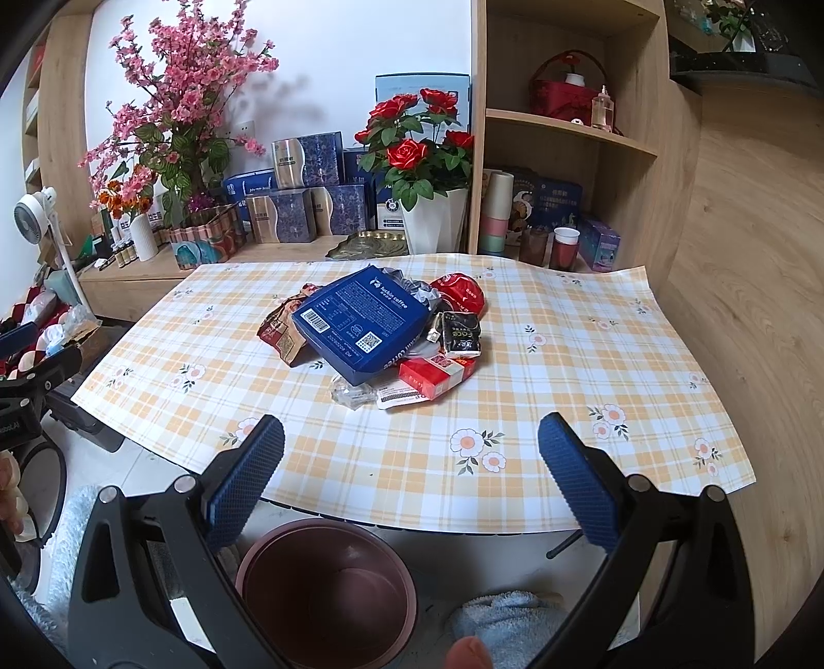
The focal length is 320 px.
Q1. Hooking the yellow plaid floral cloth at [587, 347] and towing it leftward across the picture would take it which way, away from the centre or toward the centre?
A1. toward the centre

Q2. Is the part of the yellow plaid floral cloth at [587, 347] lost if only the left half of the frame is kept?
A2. yes

